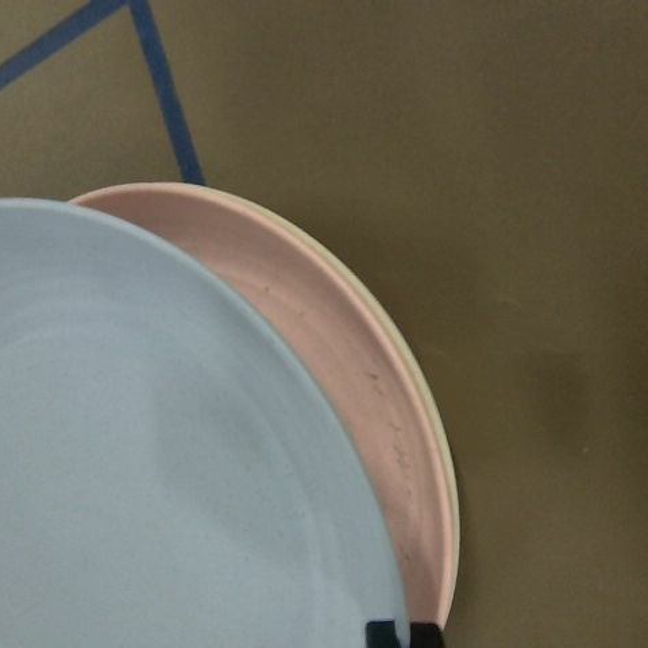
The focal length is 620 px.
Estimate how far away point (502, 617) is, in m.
0.222
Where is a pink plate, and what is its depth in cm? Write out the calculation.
Position in the image: (321, 326)
Edges: (170, 183), (458, 539)
Size in pixels = √((458 − 170)² + (539 − 183)²) = 458 px
Physical size ≈ 14.9 cm
Depth = focal length × physical size ÷ size in pixels = 620 × 14.9 ÷ 458 = 20.2 cm
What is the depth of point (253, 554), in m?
0.191
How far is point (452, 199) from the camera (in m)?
0.208
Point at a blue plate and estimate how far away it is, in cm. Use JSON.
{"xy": [119, 447], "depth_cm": 19.8}
